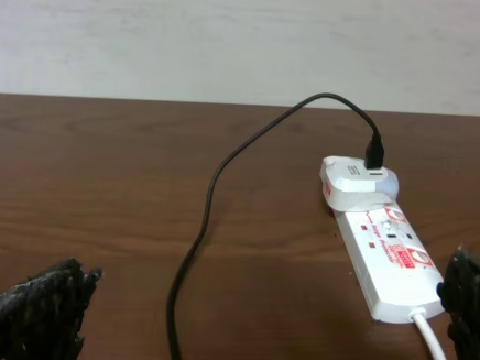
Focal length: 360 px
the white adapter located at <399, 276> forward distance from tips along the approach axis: 143 millimeters
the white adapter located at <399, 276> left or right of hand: Right
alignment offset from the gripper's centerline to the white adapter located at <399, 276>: Right by 111 millimeters, down by 126 millimeters
